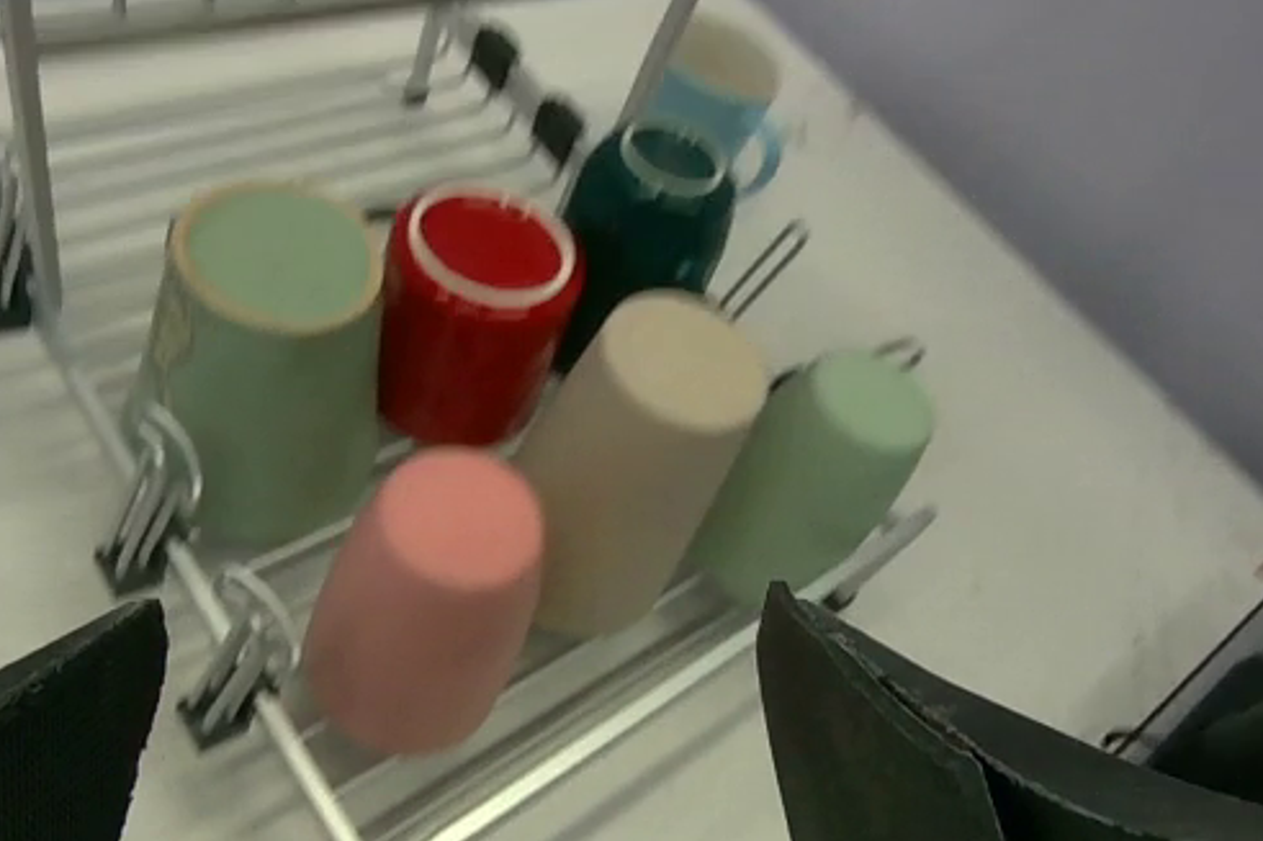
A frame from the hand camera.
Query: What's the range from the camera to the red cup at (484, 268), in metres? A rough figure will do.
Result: 0.40 m.
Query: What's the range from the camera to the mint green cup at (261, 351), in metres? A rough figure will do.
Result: 0.33 m.
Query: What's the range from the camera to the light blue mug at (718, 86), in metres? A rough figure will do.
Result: 0.62 m.
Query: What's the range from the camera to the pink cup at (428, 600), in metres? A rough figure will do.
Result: 0.30 m.
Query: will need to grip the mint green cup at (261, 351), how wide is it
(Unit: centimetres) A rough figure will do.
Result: 8 cm.
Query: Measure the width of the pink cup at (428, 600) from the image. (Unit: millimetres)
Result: 66 mm.
